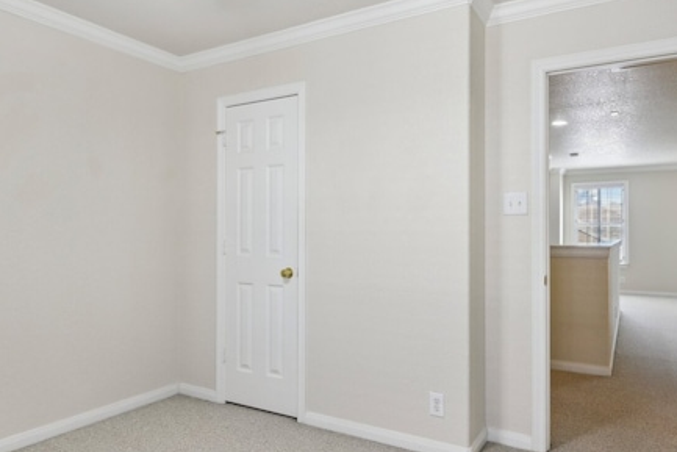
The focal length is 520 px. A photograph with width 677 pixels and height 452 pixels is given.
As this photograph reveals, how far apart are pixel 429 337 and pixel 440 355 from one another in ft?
0.36

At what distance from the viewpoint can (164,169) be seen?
3618 millimetres

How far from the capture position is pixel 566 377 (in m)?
4.09

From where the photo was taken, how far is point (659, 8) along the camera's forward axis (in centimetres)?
244

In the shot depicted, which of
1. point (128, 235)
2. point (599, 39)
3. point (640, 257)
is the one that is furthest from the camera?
point (640, 257)

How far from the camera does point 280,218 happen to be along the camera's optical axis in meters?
3.27

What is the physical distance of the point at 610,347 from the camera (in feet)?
13.8

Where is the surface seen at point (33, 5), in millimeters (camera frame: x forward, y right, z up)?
(2831, -1636, 1181)

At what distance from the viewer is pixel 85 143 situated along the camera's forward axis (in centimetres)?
311

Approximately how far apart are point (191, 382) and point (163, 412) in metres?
0.35

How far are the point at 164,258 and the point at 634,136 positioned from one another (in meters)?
5.63

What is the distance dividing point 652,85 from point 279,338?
3534mm

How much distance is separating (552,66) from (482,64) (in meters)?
0.36

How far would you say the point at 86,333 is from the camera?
3105mm

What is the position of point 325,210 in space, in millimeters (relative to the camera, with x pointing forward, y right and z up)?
(3042, -73, 90)

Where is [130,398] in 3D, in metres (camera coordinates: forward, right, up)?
(3.35, -1.35, -1.12)

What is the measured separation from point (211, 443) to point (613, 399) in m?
2.70

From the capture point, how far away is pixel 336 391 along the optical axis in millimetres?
2980

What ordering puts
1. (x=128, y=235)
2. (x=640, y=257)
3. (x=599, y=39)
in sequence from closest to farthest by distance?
(x=599, y=39), (x=128, y=235), (x=640, y=257)

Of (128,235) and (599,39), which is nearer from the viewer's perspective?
(599,39)

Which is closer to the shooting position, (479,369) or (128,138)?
(479,369)

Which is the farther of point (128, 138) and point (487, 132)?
point (128, 138)

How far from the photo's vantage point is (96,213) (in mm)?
3161
